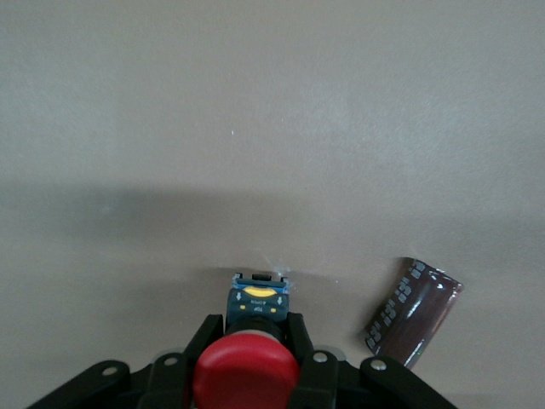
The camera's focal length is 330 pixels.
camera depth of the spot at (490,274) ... 21 centimetres
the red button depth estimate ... 11 centimetres
